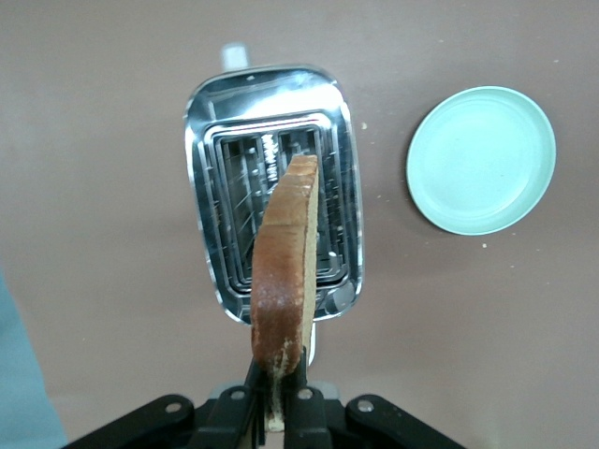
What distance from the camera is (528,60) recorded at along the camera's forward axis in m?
0.473

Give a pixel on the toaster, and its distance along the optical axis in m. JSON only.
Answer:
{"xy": [207, 187], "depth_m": 0.331}

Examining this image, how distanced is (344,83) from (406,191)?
0.171 meters

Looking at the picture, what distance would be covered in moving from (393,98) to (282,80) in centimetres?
23.0

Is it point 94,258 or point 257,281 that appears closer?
point 257,281

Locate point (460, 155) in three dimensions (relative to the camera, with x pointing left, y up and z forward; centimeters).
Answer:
(-21.8, 10.1, 50.0)

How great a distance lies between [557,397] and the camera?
0.611m

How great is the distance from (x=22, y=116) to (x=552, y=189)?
2.455 feet

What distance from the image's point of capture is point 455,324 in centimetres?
57.4

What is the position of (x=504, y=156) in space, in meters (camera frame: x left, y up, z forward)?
(-0.281, 0.100, 0.499)

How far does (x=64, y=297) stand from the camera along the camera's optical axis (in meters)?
0.560

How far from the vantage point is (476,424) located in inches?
24.59

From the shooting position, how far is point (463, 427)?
0.626 meters

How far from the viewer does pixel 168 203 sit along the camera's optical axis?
52.0 cm

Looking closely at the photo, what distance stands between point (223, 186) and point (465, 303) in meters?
0.431

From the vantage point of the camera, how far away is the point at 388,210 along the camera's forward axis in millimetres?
525

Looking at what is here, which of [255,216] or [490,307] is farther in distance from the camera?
[490,307]

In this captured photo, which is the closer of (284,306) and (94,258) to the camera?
(284,306)
